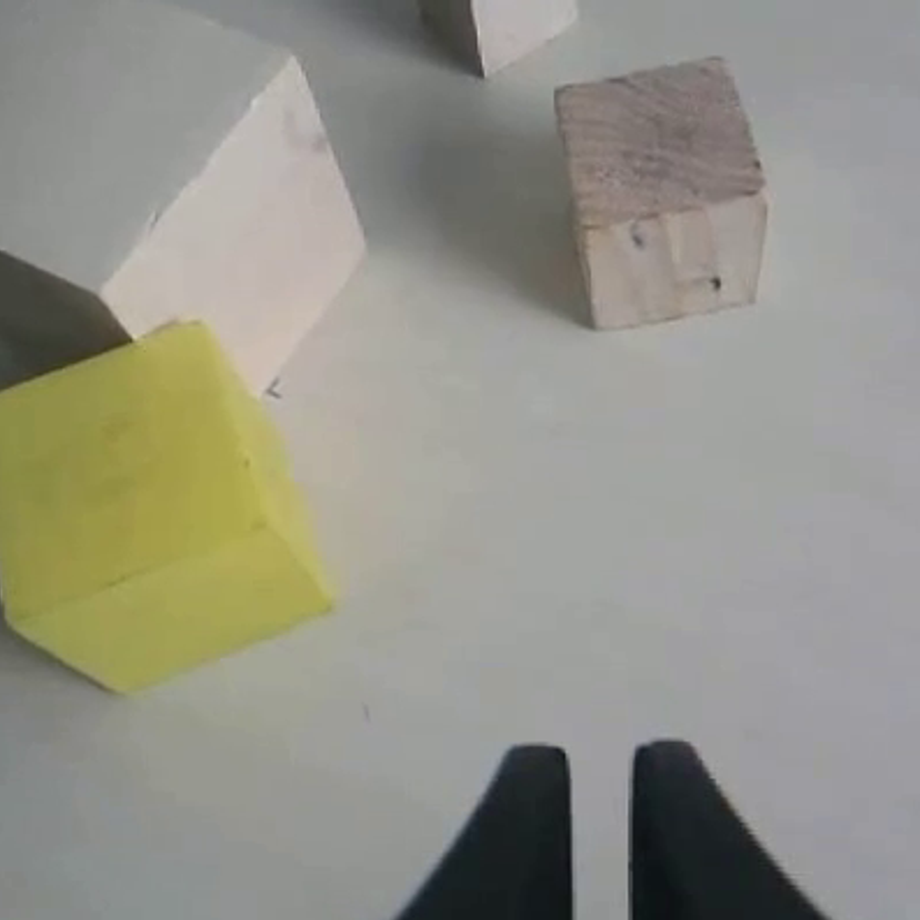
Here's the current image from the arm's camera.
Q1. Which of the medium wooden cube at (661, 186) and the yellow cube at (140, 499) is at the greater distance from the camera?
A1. the medium wooden cube

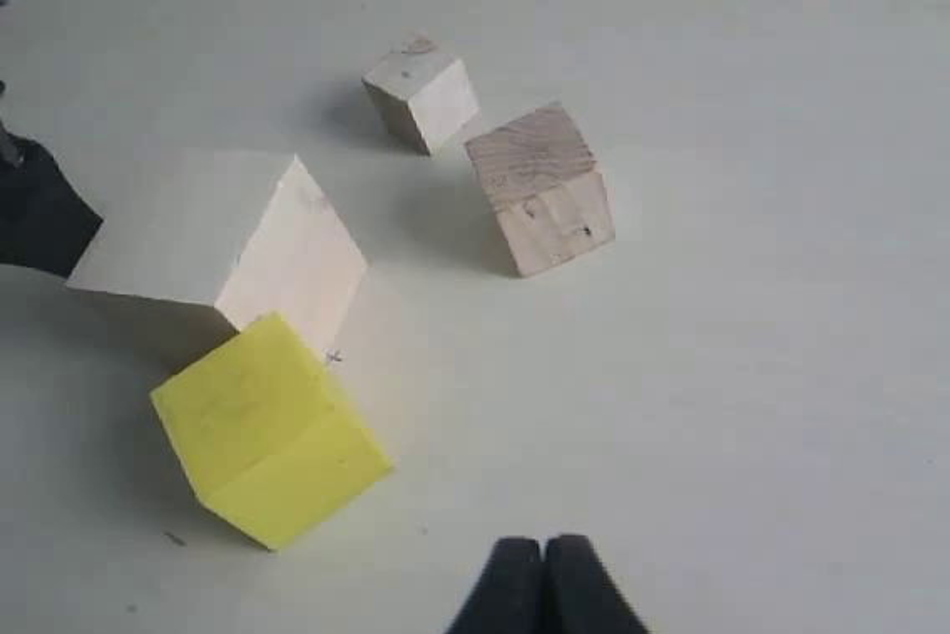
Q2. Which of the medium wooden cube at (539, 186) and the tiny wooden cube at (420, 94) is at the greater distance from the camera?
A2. the tiny wooden cube

